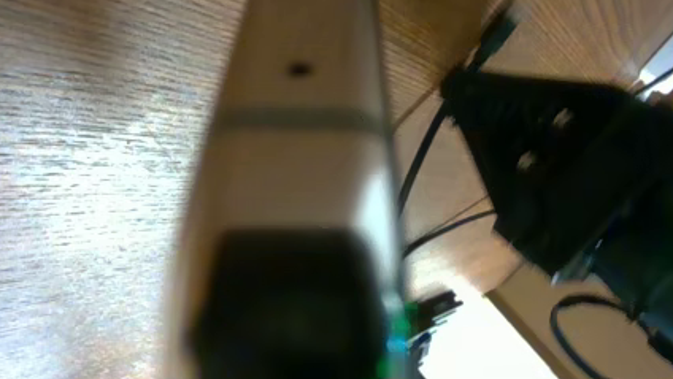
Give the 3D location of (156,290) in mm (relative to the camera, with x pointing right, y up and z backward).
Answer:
(-75, -42, -215)

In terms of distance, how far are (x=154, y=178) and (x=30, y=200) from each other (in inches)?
1.43

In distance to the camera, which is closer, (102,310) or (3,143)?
(3,143)

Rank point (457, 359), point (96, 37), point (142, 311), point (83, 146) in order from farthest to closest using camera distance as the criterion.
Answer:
point (457, 359)
point (142, 311)
point (83, 146)
point (96, 37)

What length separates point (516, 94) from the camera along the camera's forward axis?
8.15 inches

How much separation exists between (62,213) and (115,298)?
59 mm

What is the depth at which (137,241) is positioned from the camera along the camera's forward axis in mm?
184

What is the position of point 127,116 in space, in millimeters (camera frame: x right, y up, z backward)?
(-58, 20, -142)

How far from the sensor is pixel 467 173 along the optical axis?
363 mm

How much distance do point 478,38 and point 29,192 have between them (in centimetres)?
19.3

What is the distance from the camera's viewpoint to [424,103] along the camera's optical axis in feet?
0.813

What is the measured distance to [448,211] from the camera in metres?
0.397

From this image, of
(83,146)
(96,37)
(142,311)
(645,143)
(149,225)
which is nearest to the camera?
(96,37)

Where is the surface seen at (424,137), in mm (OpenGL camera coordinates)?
(47, 28, -274)

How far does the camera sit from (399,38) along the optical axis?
0.196 metres

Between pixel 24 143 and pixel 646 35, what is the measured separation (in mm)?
450

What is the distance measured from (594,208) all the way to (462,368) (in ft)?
3.052

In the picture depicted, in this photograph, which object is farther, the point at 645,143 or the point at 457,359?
the point at 457,359

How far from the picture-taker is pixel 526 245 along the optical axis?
176 mm

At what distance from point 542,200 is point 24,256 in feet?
0.547

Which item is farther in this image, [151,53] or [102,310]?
[102,310]

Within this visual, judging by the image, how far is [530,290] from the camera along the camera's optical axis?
0.959 metres

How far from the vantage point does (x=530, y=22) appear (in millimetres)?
259
